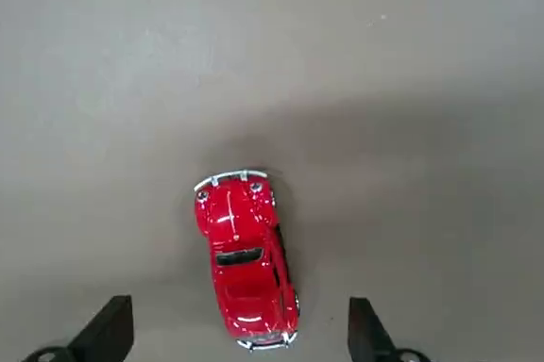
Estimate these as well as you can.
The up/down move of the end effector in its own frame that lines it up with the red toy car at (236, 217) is 1 in up.
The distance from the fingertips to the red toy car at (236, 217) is 2 in.
